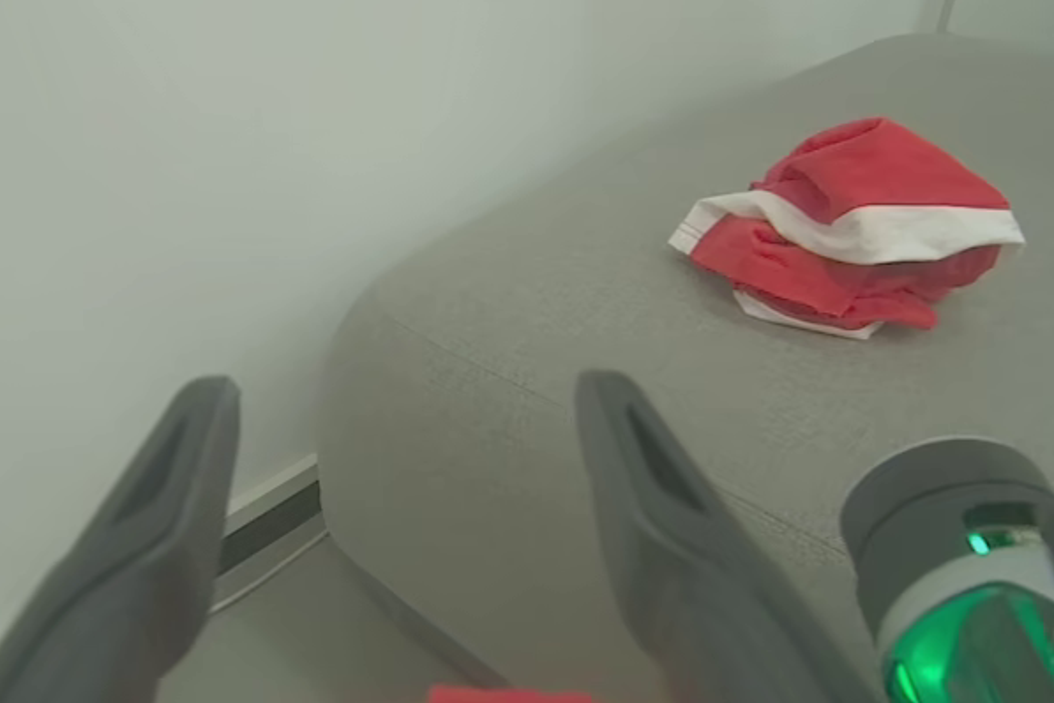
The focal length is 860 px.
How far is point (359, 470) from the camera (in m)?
0.632
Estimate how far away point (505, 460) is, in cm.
52.2
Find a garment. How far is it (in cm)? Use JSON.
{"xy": [873, 223], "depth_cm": 46.3}
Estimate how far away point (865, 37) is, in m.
1.522
